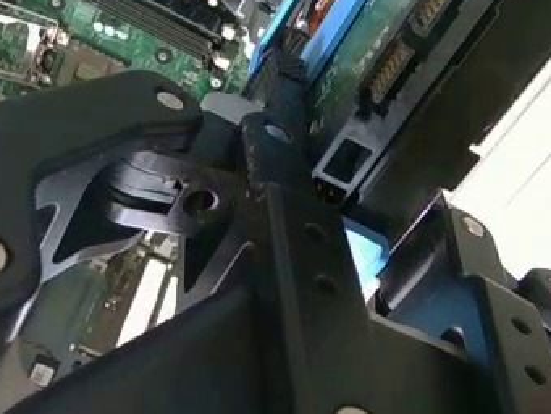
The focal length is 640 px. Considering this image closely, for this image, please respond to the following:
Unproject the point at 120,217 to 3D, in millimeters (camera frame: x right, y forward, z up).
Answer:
(-26, 107, -2)

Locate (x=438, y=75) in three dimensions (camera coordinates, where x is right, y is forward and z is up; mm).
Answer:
(29, 112, 24)

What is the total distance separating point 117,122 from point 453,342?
0.06 meters

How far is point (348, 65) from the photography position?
131mm

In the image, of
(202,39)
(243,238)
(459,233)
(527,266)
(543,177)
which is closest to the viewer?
(243,238)

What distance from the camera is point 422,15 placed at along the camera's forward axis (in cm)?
11.0

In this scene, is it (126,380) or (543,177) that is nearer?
(126,380)

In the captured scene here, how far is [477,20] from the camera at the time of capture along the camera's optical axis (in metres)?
0.11

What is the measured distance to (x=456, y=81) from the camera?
112 mm

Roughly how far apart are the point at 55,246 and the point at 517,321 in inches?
2.76

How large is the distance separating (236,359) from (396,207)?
0.06 meters

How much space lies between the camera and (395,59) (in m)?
0.11

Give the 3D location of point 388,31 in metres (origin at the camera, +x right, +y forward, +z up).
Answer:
(0.021, 0.117, 0.033)

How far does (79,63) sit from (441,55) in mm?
362

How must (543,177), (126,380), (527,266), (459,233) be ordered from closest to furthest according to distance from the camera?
1. (126,380)
2. (459,233)
3. (543,177)
4. (527,266)

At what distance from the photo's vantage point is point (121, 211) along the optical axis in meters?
0.11

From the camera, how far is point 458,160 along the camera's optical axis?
4.82 inches

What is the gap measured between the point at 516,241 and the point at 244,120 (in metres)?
0.44

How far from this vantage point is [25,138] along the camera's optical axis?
8.6cm

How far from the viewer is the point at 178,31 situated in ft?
1.32

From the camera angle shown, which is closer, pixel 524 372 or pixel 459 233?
pixel 524 372

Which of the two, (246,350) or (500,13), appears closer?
(246,350)

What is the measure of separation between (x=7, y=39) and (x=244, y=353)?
405 mm
